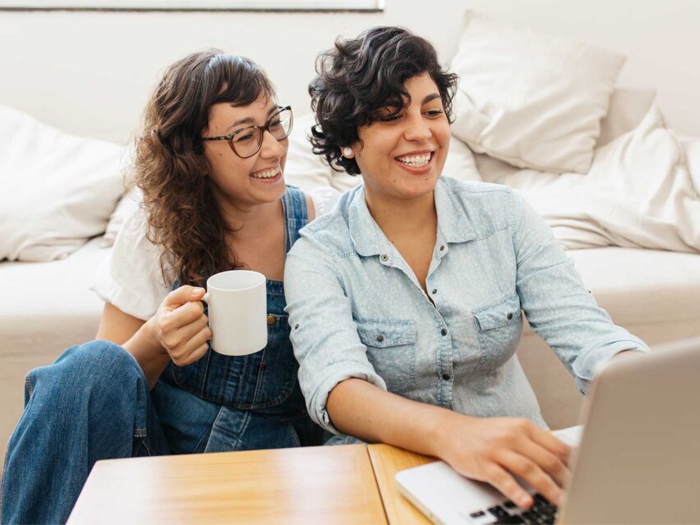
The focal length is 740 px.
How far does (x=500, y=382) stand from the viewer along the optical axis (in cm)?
130

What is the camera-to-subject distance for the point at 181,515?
80cm

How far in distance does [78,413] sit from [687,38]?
2.55 metres

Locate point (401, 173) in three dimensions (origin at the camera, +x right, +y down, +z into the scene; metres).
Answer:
(0.09, -0.15, 1.25)

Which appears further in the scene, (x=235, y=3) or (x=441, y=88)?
(x=235, y=3)

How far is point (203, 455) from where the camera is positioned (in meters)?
0.92

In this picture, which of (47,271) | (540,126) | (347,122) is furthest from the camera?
(540,126)

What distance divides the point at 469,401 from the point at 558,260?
0.93ft

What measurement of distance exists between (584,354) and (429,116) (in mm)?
482

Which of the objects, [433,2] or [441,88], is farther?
[433,2]

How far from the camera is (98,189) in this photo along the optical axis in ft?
7.37

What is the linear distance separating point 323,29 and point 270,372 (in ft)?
5.51

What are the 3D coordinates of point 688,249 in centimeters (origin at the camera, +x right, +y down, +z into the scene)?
(94, -4, 203)

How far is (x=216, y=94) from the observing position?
1311 millimetres

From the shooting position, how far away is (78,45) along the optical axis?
2588 mm

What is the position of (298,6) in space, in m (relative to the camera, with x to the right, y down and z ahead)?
(-0.18, -0.92, 2.66)

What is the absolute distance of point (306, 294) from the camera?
1168mm

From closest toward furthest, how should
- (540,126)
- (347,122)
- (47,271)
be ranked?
(347,122) → (47,271) → (540,126)

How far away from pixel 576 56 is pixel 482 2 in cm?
43

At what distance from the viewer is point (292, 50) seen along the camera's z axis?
8.75 feet

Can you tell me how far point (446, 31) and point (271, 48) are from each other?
64 cm

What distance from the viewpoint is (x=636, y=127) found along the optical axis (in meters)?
2.43

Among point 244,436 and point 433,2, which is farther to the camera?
point 433,2
